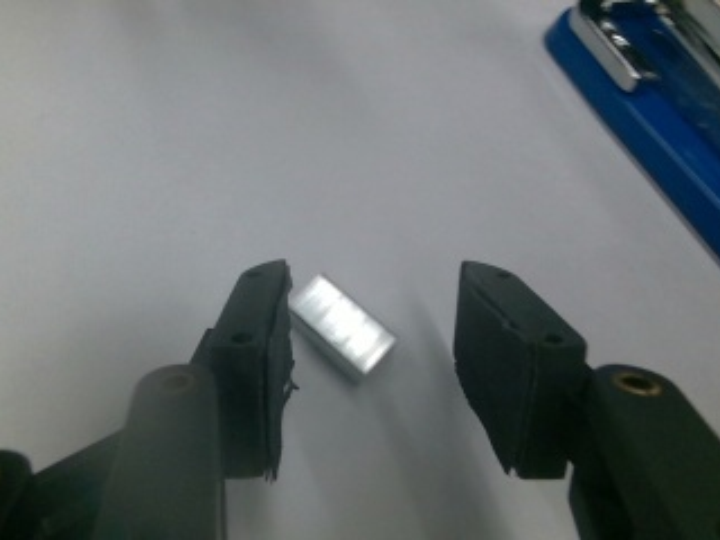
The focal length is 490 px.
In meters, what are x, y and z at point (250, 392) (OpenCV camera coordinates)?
(-0.016, 0.018, 0.069)

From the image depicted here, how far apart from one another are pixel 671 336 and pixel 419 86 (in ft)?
0.346

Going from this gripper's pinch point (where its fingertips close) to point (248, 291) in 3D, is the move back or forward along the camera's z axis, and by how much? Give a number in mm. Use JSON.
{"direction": "back", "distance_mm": 29}

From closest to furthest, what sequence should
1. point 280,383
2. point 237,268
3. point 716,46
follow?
point 280,383, point 237,268, point 716,46

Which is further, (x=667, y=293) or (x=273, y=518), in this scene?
(x=667, y=293)

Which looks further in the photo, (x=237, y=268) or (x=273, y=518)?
(x=237, y=268)

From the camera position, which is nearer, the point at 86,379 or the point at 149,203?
the point at 86,379

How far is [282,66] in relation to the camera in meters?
0.165

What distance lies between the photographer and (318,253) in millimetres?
129

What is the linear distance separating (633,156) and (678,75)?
2.6 centimetres

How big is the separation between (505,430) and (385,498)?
38 millimetres

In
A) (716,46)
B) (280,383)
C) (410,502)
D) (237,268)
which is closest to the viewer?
(280,383)

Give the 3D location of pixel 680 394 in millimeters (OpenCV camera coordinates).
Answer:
(40, 16, 64)

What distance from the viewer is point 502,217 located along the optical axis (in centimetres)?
14.2

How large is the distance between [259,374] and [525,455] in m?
0.040

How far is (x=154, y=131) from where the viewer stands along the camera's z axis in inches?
5.72

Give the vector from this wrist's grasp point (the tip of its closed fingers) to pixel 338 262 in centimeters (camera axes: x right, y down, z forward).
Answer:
(-0.8, -0.8, 1.6)

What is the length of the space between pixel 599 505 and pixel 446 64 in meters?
0.151

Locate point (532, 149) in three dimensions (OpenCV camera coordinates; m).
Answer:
(0.054, -0.038, 0.157)

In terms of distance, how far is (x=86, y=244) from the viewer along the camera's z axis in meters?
0.123

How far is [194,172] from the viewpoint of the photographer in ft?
0.455

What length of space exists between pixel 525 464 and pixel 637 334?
0.072 metres

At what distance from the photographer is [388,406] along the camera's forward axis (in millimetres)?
111

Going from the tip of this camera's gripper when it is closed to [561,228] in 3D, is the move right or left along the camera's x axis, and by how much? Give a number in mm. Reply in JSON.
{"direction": "right", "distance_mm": 55}

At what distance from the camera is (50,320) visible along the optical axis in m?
0.112

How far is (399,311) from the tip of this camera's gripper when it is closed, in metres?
0.014

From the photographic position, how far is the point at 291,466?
0.102 metres
